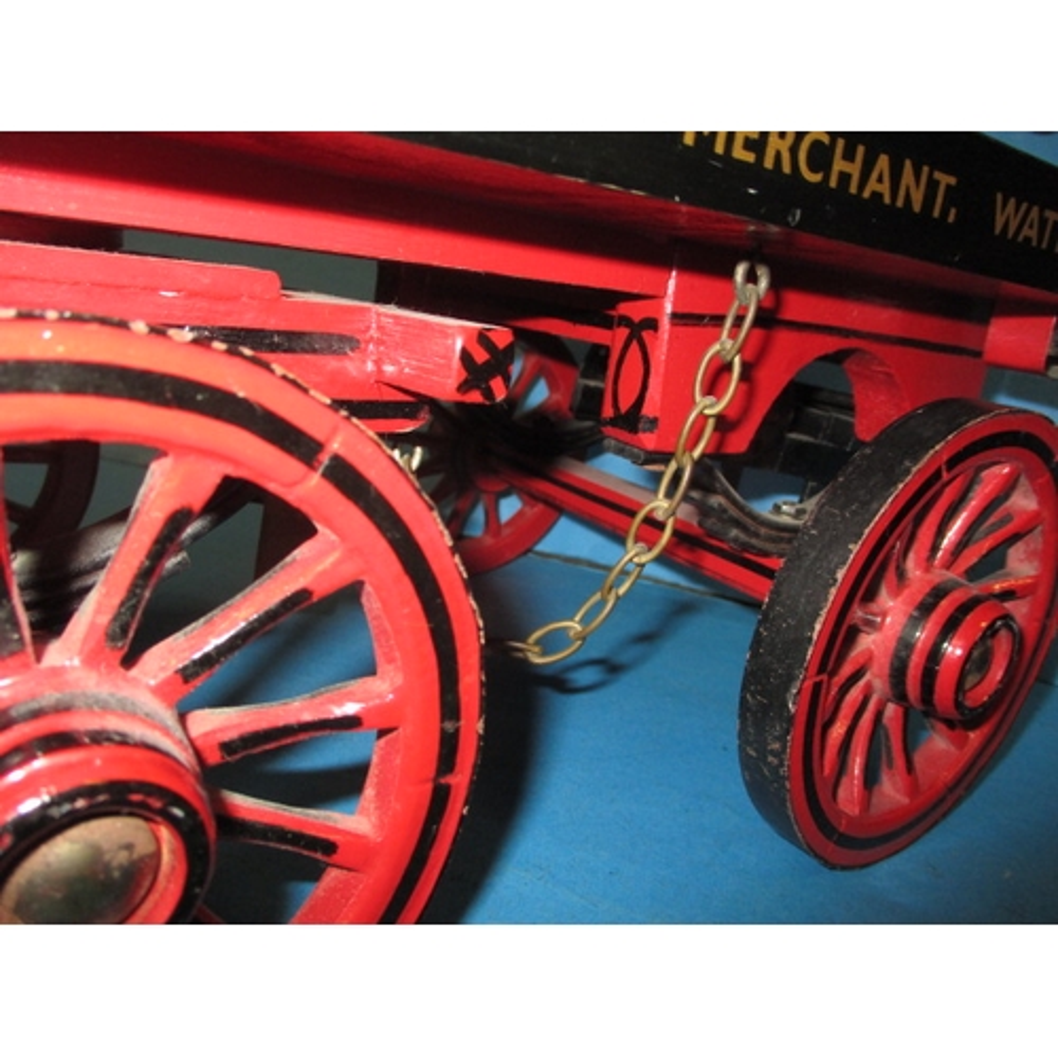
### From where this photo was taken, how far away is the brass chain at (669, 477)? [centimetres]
about 30.5 centimetres

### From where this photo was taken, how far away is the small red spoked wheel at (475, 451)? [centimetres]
about 54.0 centimetres

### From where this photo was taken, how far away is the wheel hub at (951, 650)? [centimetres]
about 34.6 centimetres

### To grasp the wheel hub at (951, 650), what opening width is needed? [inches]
about 1.3 inches

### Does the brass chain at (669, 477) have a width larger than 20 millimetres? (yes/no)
no

